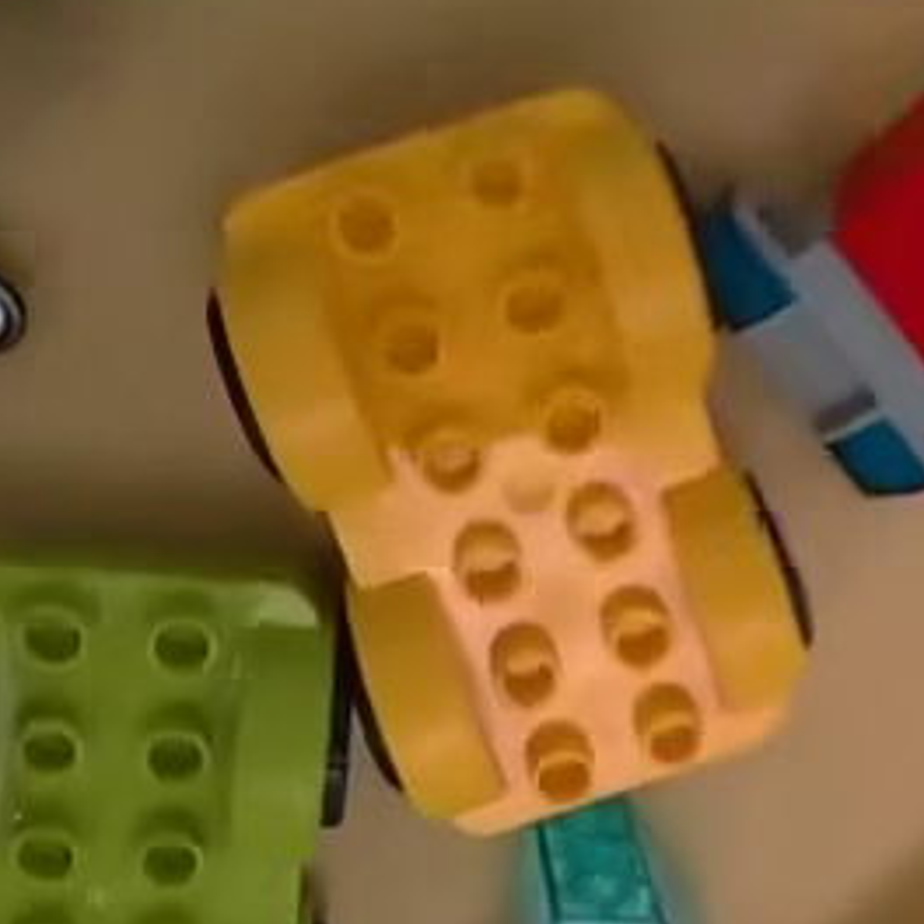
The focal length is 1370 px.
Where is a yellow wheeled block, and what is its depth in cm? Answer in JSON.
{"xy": [463, 313], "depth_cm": 17.0}
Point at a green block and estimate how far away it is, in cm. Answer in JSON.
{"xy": [99, 750], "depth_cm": 18.1}
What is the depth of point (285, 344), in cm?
16.0
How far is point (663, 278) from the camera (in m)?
0.165
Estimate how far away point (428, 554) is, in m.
0.179
